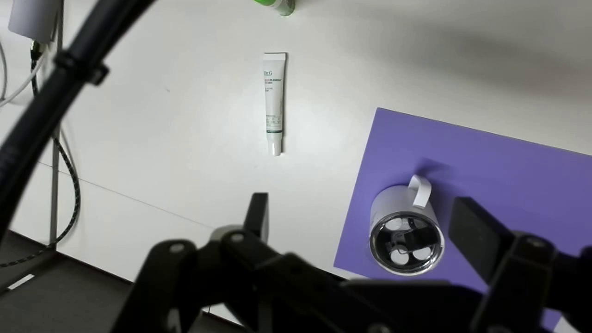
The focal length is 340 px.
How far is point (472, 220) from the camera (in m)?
0.141
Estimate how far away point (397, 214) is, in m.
0.394
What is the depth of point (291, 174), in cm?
51.5
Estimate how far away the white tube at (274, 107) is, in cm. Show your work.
Real span ≈ 14.2 cm
Endpoints: (274, 53), (274, 155)
Apparent span = 155 − 53 = 102 px
Distance = focal length × real span ÷ apparent span = 340 × 14.2 ÷ 102 = 47.3 cm
